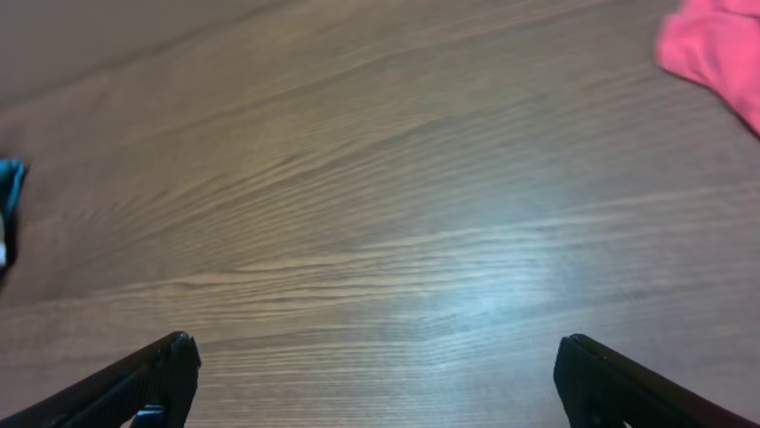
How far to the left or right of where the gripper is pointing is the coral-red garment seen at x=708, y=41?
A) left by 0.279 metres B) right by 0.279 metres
B
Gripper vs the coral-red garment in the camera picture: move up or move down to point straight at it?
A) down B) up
B
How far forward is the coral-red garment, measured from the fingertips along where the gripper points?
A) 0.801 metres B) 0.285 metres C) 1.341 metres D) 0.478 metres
B
